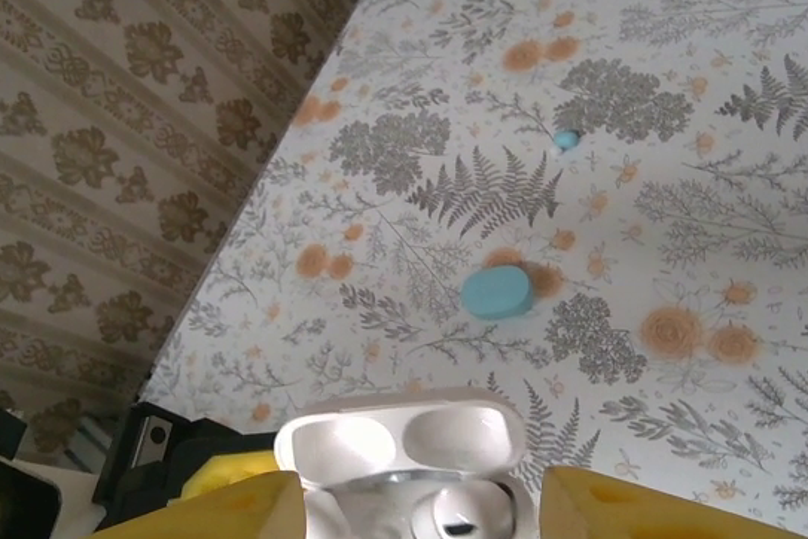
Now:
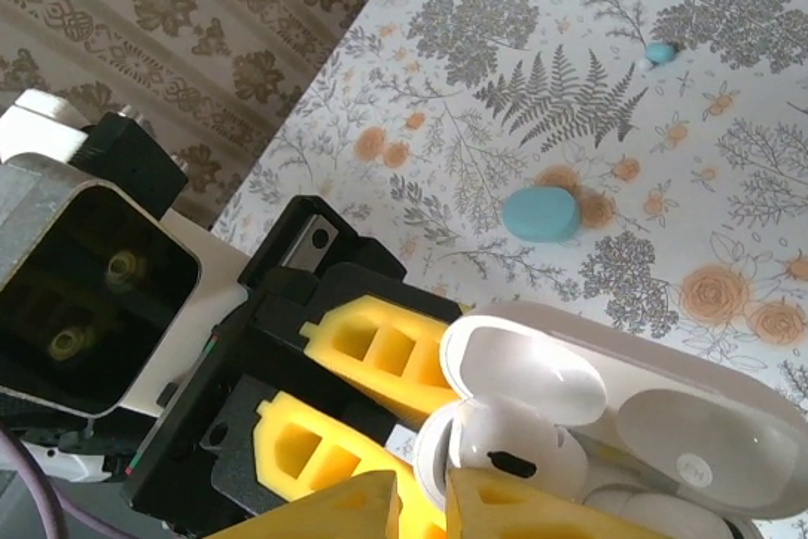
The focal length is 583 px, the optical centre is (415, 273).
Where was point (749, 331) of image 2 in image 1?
[710, 357]
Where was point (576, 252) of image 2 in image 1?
[537, 321]
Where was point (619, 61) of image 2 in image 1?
[532, 152]
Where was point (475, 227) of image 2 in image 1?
[435, 318]
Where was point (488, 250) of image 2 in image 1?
[453, 337]
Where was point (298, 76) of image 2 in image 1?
[221, 212]
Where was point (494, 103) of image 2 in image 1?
[427, 204]
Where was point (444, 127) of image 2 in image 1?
[383, 233]
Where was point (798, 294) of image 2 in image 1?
[741, 316]
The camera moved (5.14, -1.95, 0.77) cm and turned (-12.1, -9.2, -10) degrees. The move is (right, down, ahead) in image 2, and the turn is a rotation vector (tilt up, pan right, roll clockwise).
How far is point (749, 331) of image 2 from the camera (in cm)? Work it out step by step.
Match in image 1: (710, 357)
Lens distortion: small
With the camera's turn undone = (710, 357) rotated by (12.1, 9.2, 10) degrees = (821, 298)
Parallax in x = 821 - 749 = 72 px
Pixels from centre = 821 - 415 = 406 px
Depth = (focal length × move right - pixels from centre × move ahead) / parallax = (583 × 5.14 - 406 × 0.77) / 72 = (2996.62 - 312.62) / 72 = 2684 / 72 = 37.3 cm
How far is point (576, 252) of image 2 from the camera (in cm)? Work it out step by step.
Match in image 1: (537, 321)
Lens distortion: small
With the camera's turn undone = (537, 321) rotated by (12.1, 9.2, 10) degrees = (639, 227)
Parallax in x = 639 - 576 = 63 px
Pixels from centre = 639 - 415 = 224 px
Depth = (focal length × move right - pixels from centre × move ahead) / parallax = (583 × 5.14 - 224 × 0.77) / 63 = (2996.62 - 172.48) / 63 = 2824.14 / 63 = 44.8 cm
